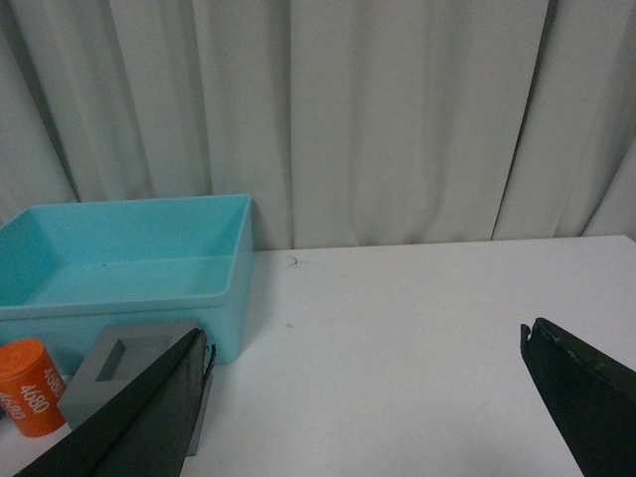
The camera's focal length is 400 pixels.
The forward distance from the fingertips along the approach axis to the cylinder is 6 inches.
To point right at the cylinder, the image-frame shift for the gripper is down.
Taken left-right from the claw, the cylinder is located 10 inches to the left.
